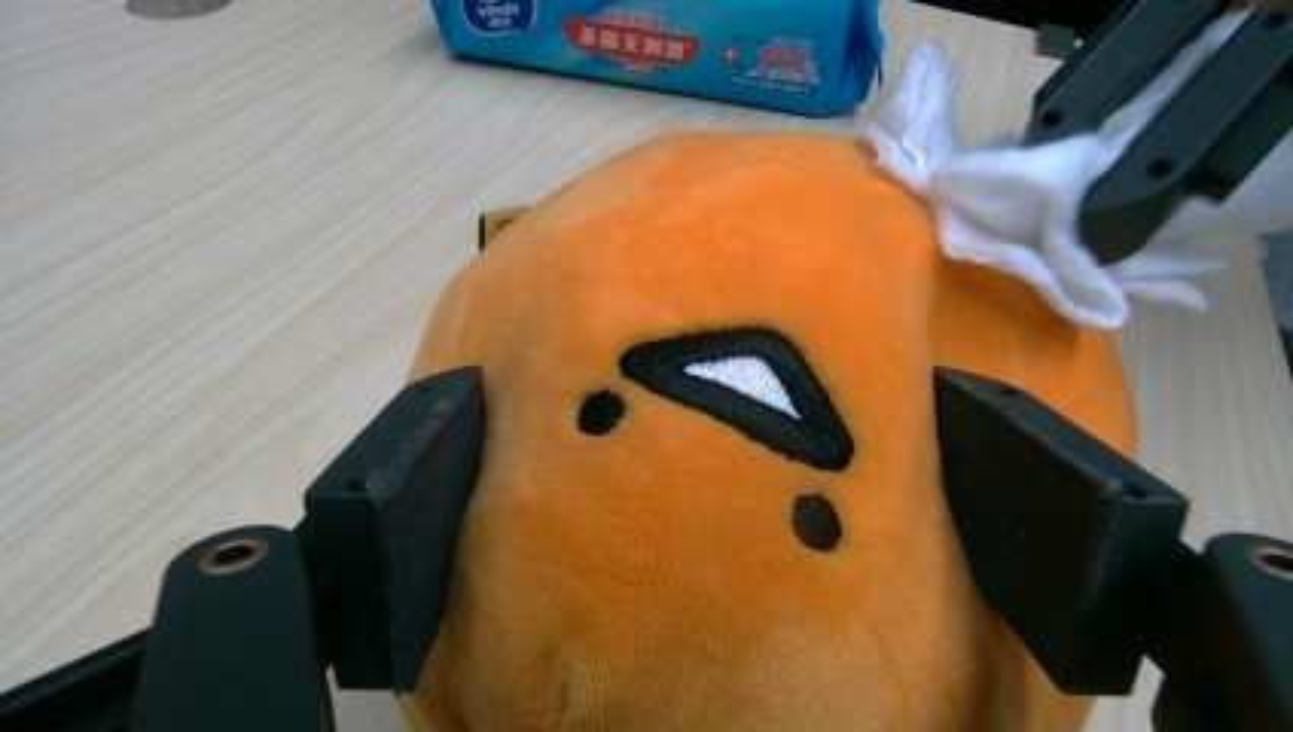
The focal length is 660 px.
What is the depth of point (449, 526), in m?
0.08
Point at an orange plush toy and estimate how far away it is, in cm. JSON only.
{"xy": [712, 315], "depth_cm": 8.2}
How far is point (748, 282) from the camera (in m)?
0.08
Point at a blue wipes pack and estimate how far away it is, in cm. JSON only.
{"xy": [773, 53], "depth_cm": 28.2}
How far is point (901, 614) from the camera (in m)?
0.07
